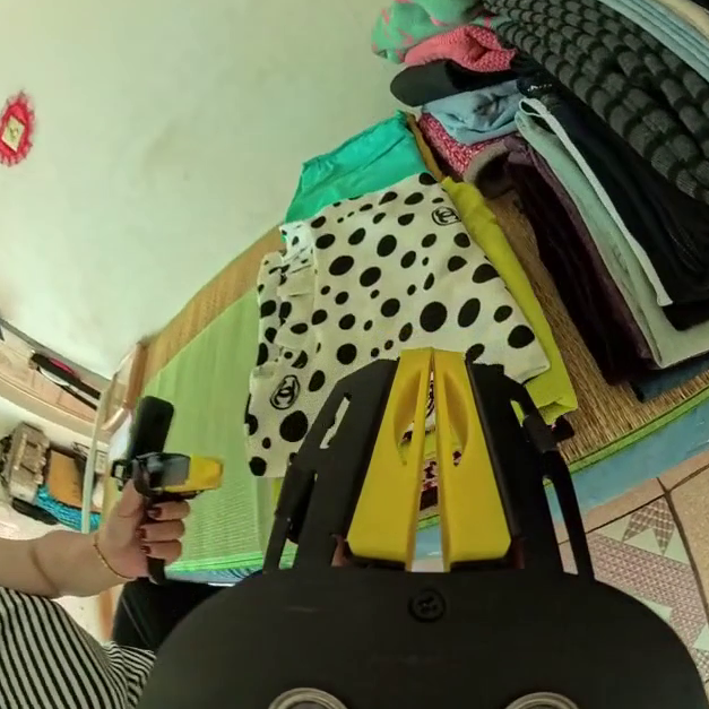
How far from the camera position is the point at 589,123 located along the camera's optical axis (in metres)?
0.17

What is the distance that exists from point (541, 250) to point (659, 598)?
2.569 feet

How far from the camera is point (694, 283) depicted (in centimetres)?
12.2

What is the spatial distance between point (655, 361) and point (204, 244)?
1225mm

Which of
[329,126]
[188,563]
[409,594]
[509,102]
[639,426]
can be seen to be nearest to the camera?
[409,594]

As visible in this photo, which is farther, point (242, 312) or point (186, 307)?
point (186, 307)

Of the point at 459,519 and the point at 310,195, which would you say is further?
the point at 310,195

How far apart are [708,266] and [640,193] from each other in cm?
7.1

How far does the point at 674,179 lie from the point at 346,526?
9.29 inches

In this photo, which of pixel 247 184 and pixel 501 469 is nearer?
pixel 501 469

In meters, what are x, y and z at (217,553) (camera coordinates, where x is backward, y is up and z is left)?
(-0.543, -0.383, 0.292)

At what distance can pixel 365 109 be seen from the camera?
73.5 cm

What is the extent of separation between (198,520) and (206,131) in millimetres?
963

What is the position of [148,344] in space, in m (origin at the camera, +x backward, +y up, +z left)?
(-1.363, 0.050, 0.973)

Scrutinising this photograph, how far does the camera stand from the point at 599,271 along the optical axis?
9.00 inches

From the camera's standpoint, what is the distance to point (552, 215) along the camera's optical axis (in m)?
0.28

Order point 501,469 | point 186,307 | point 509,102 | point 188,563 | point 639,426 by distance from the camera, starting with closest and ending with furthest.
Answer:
point 501,469
point 639,426
point 509,102
point 188,563
point 186,307

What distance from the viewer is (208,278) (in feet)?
3.84

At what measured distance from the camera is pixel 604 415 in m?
0.24

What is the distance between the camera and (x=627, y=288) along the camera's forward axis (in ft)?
0.62

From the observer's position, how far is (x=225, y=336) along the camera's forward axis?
0.90m

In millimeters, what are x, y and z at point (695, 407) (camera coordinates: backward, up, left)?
(-184, -53, -327)

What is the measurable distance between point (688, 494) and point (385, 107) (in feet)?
4.10
